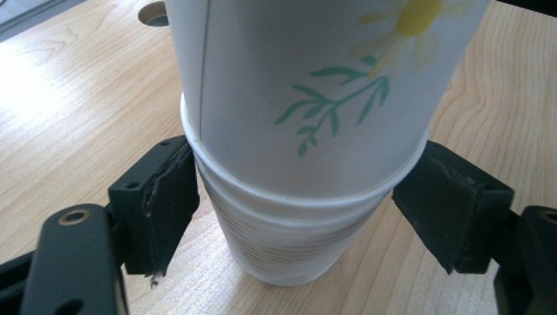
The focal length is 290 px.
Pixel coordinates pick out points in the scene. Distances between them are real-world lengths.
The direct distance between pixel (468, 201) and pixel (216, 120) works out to 6 cm.
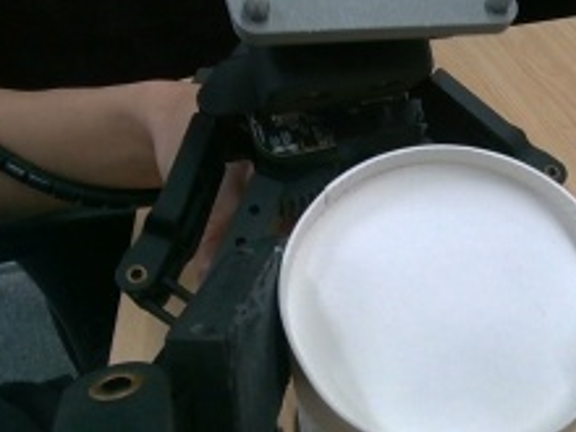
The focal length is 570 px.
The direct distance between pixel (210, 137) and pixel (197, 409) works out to 11 cm.
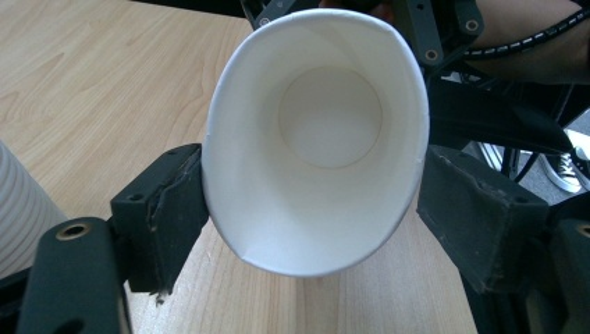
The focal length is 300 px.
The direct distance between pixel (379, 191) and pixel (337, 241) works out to 2 cm.
